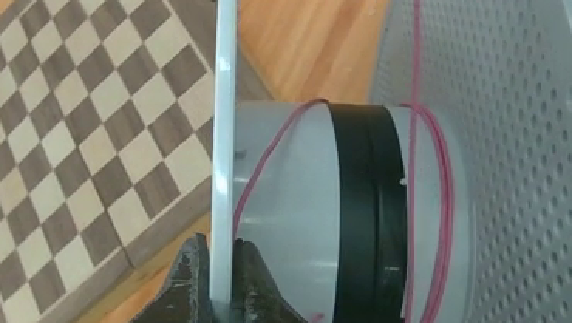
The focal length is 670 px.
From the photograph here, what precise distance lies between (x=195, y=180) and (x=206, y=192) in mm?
13

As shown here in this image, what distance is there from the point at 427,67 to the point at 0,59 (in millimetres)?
473

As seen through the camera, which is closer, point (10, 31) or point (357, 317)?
point (357, 317)

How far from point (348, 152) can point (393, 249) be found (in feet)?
0.09

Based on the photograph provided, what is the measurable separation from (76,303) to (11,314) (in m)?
0.07

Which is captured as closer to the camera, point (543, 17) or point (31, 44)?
point (543, 17)

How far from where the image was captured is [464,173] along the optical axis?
0.556 feet

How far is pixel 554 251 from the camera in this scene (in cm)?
12.7

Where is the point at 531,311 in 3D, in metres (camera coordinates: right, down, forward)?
(0.048, 0.029, 0.135)

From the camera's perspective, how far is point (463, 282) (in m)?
0.17

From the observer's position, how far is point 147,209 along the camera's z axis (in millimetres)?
450

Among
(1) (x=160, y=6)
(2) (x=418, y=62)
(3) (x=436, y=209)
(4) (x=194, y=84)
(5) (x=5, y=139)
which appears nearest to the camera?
(3) (x=436, y=209)

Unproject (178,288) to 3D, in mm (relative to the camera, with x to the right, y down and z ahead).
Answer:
(-18, 21, 108)

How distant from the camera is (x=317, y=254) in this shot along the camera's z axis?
0.17m

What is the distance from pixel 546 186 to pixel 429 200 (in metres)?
0.04

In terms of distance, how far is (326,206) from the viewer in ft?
0.55

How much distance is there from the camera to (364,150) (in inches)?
6.86

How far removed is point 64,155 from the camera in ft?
1.64

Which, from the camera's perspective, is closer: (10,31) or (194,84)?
(194,84)

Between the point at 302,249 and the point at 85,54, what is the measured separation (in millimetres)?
401

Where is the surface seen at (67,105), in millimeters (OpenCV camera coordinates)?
(-171, -43, 511)

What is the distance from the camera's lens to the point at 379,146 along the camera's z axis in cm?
17.6

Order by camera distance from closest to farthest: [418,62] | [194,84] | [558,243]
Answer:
[558,243], [418,62], [194,84]
